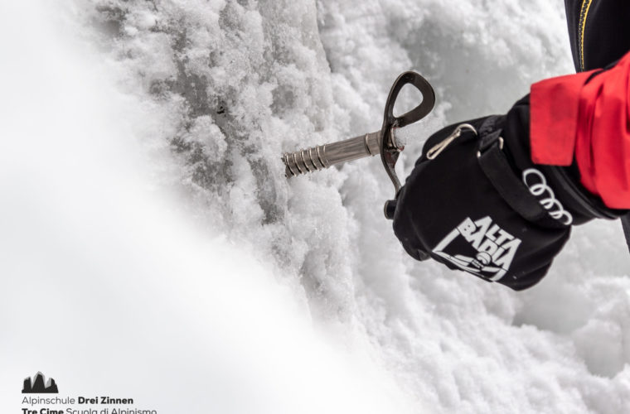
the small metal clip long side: 4.0 centimeters
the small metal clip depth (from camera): 51.8 centimeters
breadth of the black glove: 13.1 centimeters
